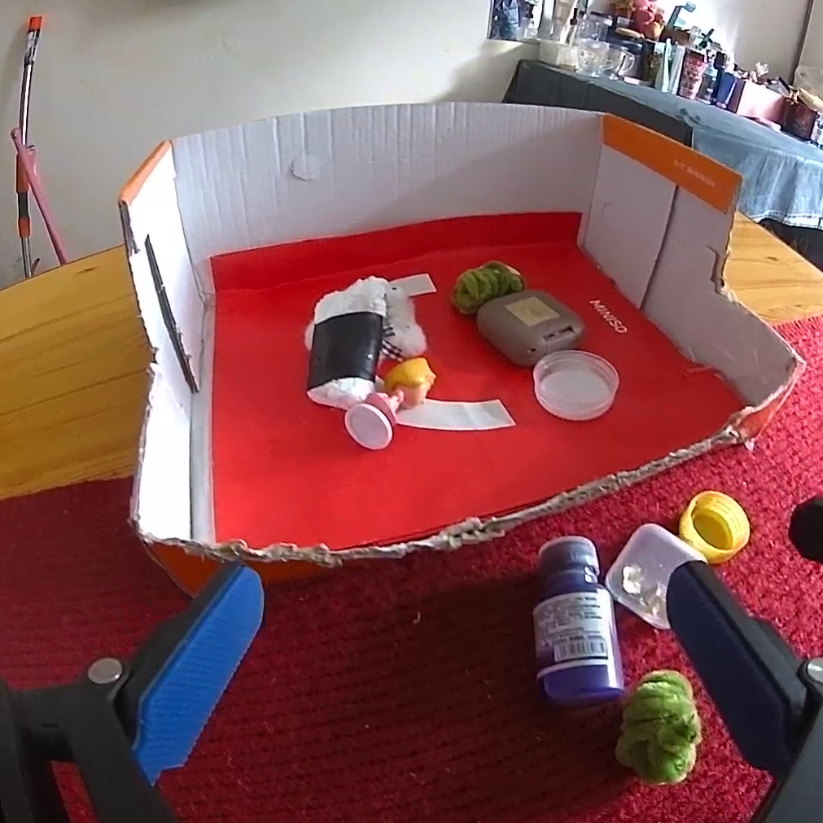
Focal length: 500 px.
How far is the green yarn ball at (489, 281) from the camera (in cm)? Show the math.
True span ≈ 4.2 cm
Edge pixels: (451, 302), (515, 269)
Span in pixels = √((515 − 451)² + (302 − 269)²) = 72 px
Depth = focal length × true span ÷ span in pixels = 500 × 4.2 ÷ 72 = 29.2 cm
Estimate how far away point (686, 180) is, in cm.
23.0
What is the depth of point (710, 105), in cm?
103.9
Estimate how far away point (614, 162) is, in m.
0.287
